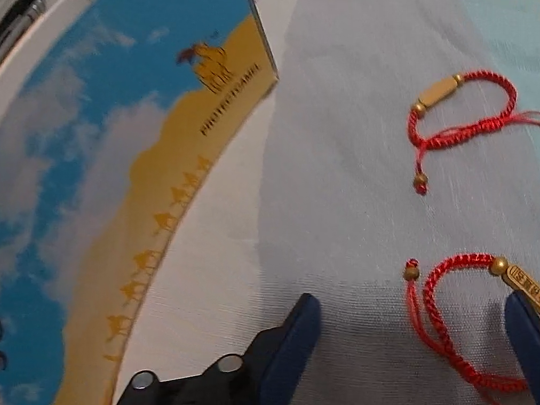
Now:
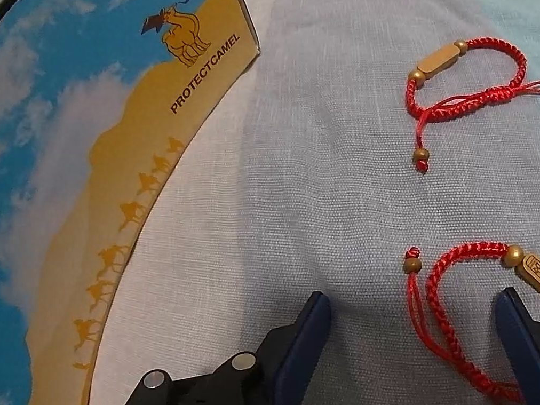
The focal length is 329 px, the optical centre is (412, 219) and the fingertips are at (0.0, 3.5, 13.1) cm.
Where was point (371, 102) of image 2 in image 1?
[378, 129]
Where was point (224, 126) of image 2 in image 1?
[247, 147]
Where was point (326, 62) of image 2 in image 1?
[337, 90]
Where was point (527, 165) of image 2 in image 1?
[514, 187]
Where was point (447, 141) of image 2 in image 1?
[443, 167]
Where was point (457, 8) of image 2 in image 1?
[457, 40]
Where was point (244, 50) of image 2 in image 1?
[264, 78]
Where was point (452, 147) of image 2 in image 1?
[447, 172]
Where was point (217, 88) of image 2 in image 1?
[241, 113]
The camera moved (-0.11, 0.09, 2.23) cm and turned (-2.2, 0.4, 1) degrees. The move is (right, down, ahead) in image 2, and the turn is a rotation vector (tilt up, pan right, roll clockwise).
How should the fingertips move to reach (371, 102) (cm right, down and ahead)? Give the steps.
Match in image 1: (378, 129)
Lens distortion: too large to triangulate
Depth: about 14.5 cm
Right of the camera: about -1.9 cm
Down from the camera: about -5.4 cm
Offset = (right, down, depth) - fingertips = (-1.9, -5.4, 14.5) - (0.0, 3.5, 13.1) = (-1.9, -8.9, 1.4) cm
Would the fingertips close on that exact spot? no
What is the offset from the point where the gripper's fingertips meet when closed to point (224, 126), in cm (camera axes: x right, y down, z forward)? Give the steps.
Match in image 1: (247, 147)
Lens distortion: too large to triangulate
Depth: about 13.9 cm
Right of the camera: about -9.3 cm
Down from the camera: about -4.6 cm
Offset = (right, down, depth) - fingertips = (-9.3, -4.6, 13.9) - (0.0, 3.5, 13.1) = (-9.3, -8.1, 0.8) cm
Would the fingertips close on that exact spot? no
